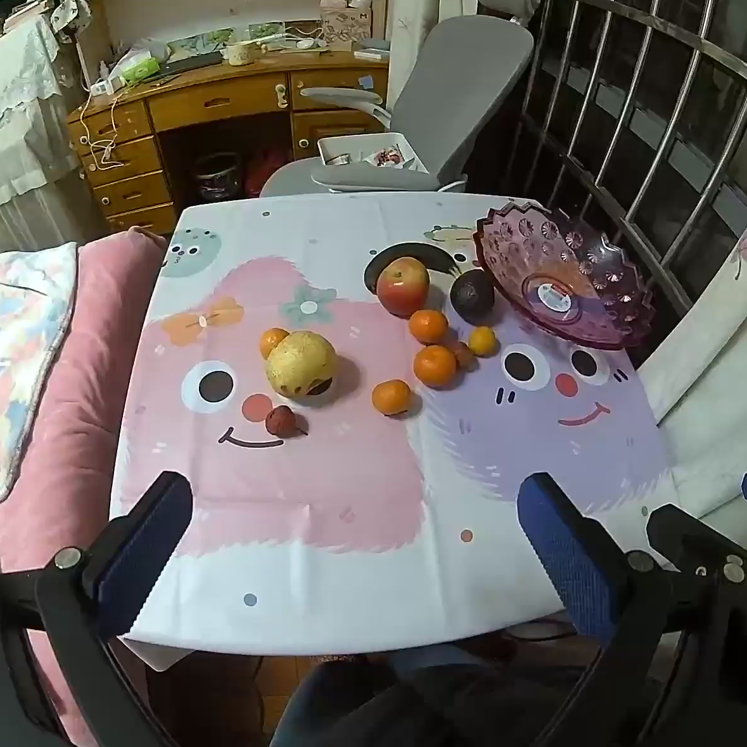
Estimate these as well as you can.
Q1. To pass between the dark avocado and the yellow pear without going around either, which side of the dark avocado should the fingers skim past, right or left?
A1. Left.

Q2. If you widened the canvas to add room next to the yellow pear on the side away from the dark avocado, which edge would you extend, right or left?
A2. Left.

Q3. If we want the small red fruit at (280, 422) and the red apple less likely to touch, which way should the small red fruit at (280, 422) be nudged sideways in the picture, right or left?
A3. Left.

